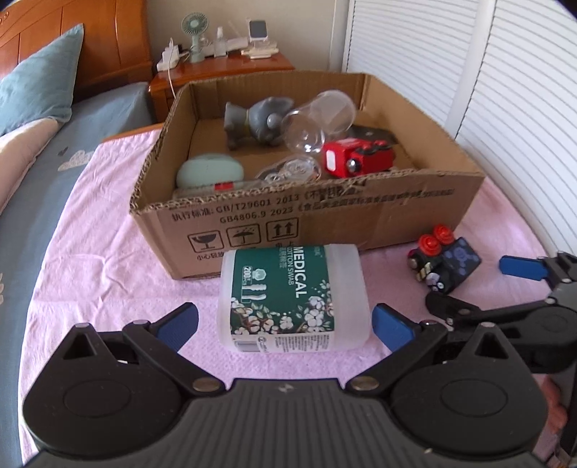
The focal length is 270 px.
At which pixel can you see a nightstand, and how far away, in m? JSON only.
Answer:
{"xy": [220, 72], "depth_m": 0.702}

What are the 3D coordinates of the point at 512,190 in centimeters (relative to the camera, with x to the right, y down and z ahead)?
(46.8, -10.4, 39.9)

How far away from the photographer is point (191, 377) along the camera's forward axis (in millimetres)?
62

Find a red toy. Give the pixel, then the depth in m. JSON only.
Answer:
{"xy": [357, 158], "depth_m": 0.207}

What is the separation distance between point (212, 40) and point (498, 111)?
3.307 ft

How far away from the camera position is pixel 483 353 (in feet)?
0.239

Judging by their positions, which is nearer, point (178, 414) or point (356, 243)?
point (178, 414)

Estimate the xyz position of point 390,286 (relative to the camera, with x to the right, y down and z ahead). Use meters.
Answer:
(0.080, 0.035, 0.194)

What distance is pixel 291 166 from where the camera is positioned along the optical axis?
0.768 feet

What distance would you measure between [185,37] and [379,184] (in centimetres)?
111.5

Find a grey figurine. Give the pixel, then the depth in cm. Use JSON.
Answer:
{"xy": [258, 120], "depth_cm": 24.9}

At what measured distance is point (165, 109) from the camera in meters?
0.736

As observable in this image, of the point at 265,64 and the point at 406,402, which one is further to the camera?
the point at 265,64

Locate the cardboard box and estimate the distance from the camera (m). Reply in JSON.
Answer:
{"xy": [325, 223], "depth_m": 0.170}

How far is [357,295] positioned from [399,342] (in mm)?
44

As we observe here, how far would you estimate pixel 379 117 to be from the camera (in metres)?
0.318

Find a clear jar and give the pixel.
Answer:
(319, 120)

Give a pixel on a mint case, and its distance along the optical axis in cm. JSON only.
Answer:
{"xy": [209, 172], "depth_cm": 21.3}

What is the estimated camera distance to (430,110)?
0.635 metres

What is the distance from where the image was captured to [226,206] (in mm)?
142

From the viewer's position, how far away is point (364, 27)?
0.800 m

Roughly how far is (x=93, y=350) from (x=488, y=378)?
119 mm

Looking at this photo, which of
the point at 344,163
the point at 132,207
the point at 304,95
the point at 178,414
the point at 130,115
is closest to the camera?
the point at 178,414
